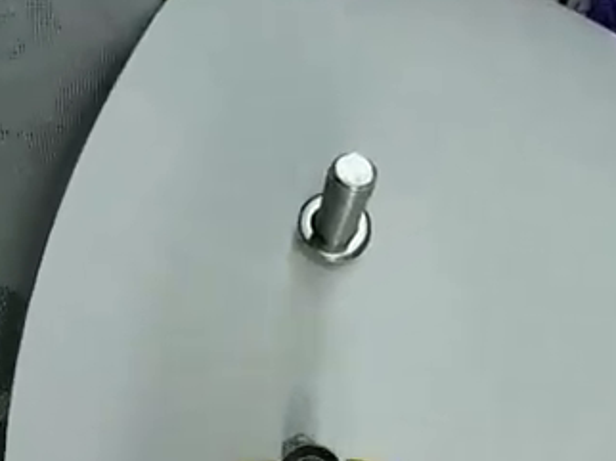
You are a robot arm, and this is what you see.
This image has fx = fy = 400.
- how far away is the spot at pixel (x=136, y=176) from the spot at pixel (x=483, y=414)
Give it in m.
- Around 0.237 m.
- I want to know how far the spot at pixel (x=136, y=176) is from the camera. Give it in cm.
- The spot at pixel (x=136, y=176) sits about 22.5 cm away.
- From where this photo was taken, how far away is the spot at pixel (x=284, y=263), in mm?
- About 209 mm from the camera.
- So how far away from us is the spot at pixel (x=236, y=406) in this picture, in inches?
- I'd say 6.9 in.
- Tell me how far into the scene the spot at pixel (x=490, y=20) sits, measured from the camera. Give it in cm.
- Its depth is about 34.7 cm.
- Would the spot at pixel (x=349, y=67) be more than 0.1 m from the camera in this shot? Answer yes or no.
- yes
